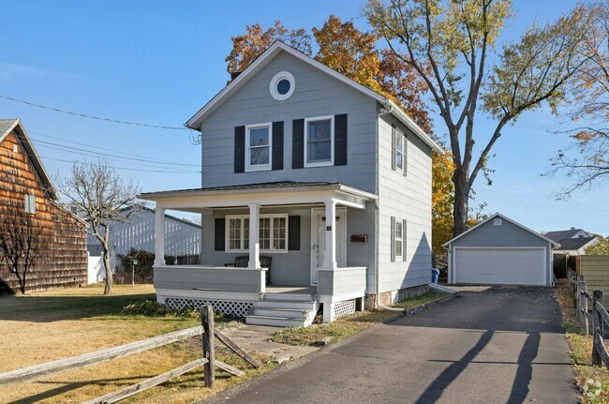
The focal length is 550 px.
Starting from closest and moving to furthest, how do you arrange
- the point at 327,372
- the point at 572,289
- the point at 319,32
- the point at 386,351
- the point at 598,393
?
the point at 598,393 < the point at 327,372 < the point at 386,351 < the point at 572,289 < the point at 319,32

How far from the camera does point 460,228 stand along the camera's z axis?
3456 centimetres

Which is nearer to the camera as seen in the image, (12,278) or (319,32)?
(12,278)

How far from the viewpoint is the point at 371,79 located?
3072 centimetres

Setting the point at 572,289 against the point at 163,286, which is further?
the point at 572,289

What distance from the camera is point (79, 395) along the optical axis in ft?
23.4

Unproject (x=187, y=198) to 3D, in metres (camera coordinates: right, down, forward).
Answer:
(-3.27, -0.11, 15.55)

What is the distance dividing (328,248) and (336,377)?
18.7 ft

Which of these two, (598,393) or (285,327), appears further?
(285,327)

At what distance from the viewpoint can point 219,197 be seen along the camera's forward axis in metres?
15.0

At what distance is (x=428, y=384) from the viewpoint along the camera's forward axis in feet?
25.6

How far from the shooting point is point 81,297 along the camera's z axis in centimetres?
2055

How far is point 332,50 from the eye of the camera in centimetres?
3228

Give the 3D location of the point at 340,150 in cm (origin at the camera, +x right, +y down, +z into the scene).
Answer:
(105, -150, 1616)

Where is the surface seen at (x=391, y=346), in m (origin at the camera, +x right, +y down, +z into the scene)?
(1.65, 2.75, 10.59)

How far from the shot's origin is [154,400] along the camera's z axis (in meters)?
6.90

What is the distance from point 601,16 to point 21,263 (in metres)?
31.5

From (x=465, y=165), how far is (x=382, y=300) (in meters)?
20.4

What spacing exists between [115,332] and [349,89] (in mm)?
9129

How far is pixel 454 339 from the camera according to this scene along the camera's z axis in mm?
11422

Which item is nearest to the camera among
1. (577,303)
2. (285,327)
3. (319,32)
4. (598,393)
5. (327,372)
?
(598,393)

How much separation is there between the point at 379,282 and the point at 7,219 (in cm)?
1483

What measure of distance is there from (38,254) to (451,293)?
17.2m
